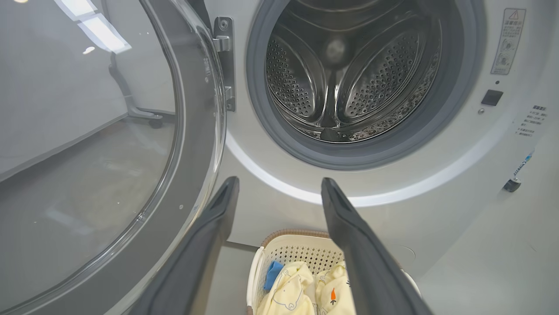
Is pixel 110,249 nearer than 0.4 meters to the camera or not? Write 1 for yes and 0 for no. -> 1
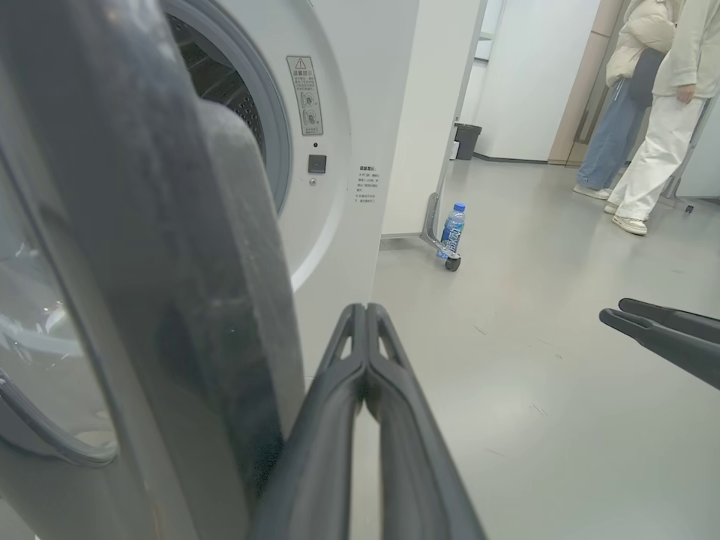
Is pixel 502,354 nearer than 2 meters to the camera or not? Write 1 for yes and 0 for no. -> 1
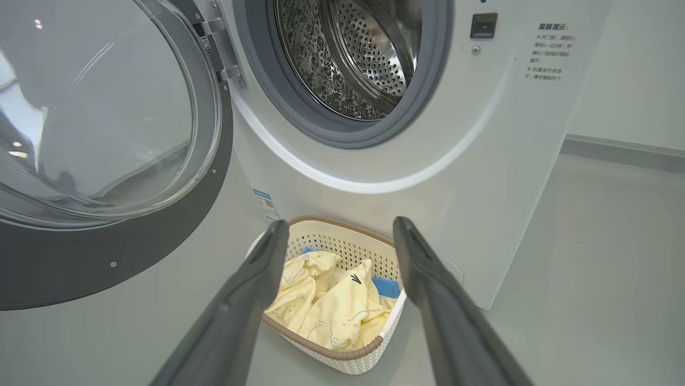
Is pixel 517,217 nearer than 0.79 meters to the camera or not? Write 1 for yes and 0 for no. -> 1
